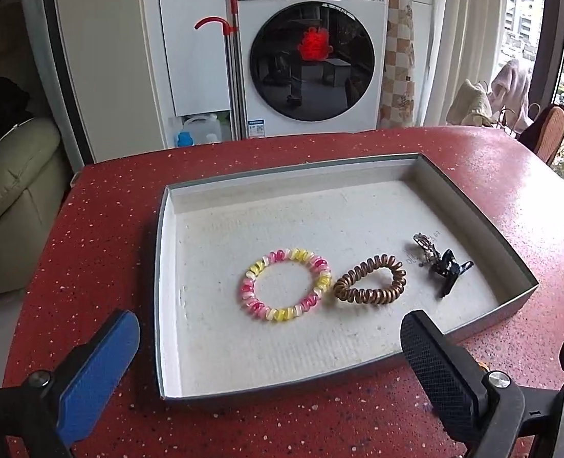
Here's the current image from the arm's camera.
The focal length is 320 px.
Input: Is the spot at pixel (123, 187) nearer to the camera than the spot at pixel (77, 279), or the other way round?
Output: The spot at pixel (77, 279).
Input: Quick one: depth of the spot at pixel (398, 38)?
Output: 1.098 m.
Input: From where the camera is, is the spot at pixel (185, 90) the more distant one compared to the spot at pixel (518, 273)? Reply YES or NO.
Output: YES.
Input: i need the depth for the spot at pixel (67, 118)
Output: 0.787 m.
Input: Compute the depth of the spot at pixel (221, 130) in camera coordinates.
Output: 1.233 m.
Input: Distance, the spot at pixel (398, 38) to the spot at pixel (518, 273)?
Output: 1.255 m.
